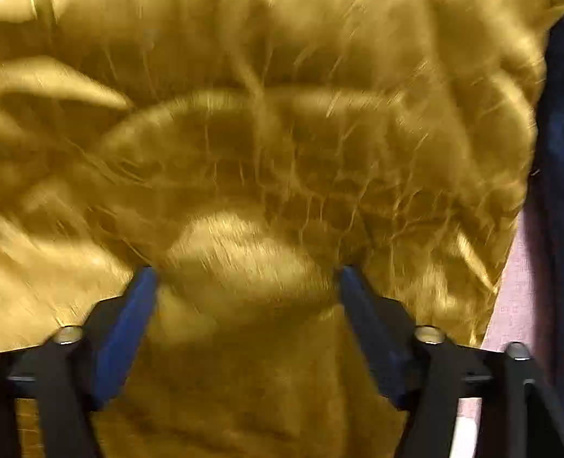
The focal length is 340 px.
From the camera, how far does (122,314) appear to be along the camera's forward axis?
0.09 metres

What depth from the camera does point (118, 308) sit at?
0.295ft

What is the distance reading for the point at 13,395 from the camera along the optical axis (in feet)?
0.19

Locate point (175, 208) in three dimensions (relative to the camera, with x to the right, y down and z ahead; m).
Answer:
(-0.037, -0.007, 0.113)

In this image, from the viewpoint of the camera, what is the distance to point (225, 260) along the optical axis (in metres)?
0.12

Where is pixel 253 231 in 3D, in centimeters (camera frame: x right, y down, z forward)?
(-1.0, 0.1, 11.7)

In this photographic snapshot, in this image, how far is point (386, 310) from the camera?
0.10m

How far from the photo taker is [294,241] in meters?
0.12

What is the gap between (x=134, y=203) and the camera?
0.365 feet

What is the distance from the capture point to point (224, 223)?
116 millimetres

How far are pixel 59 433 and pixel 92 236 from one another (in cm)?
8.1

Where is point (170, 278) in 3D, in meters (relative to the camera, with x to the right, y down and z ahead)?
(-0.040, 0.019, 0.116)

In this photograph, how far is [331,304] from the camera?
0.412 feet
